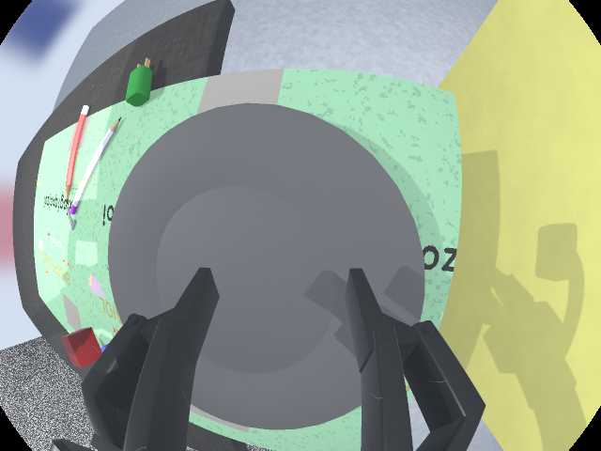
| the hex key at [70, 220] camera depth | 7 in |
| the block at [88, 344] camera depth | 6 in |
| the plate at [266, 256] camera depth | 5 in |
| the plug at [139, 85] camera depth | 5 in |
